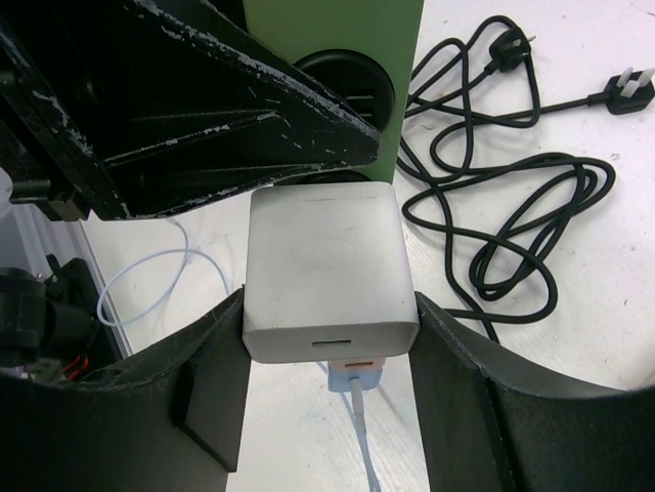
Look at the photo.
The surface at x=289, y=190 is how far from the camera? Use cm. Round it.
14 cm
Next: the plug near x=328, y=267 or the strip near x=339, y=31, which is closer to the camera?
the strip
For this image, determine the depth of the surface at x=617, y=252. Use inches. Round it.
14 in
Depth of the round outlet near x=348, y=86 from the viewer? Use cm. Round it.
11 cm
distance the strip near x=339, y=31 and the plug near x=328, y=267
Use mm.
66 mm
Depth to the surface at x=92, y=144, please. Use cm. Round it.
9 cm
